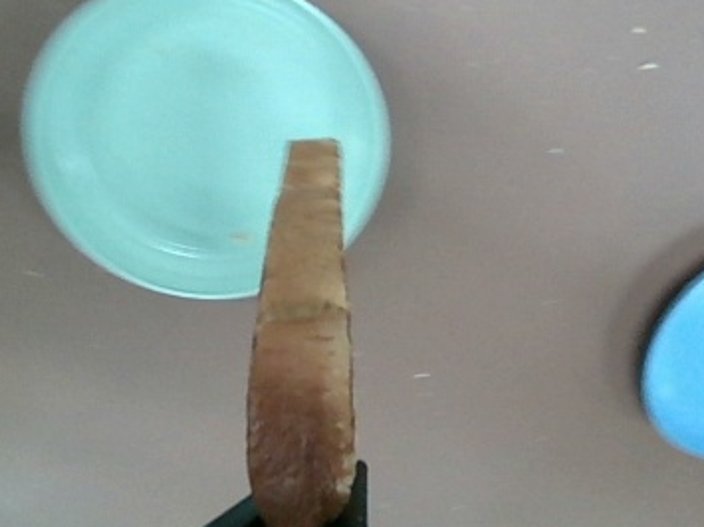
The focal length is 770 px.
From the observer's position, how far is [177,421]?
56.9 centimetres

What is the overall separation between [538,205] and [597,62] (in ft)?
0.33

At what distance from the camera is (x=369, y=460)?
2.002 ft

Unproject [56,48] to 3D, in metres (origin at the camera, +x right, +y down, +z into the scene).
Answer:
(-0.163, -0.119, 0.417)

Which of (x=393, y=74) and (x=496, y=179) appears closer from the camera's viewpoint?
(x=393, y=74)

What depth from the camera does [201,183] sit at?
473 mm

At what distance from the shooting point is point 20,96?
1.435ft

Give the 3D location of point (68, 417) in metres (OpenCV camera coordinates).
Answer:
(-0.202, 0.109, 0.556)

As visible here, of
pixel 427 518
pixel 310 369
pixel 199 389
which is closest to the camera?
pixel 310 369

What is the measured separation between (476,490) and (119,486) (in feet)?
0.93

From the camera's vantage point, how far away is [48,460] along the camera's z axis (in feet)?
1.88

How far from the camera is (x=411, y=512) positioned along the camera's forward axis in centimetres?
64.5

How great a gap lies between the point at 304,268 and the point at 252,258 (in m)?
0.35

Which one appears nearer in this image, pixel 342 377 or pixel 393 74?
pixel 342 377

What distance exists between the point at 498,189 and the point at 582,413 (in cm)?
21.6

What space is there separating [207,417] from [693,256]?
37.0cm

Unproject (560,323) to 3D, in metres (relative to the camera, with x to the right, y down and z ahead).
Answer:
(0.152, 0.044, 0.564)

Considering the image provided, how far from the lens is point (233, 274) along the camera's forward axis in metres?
0.50

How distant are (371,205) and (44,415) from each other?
28.1 centimetres

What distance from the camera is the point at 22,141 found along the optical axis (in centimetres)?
44.4

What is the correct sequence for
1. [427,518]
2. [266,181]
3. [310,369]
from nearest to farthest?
[310,369] < [266,181] < [427,518]

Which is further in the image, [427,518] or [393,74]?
[427,518]

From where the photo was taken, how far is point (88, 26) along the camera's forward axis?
0.41 m
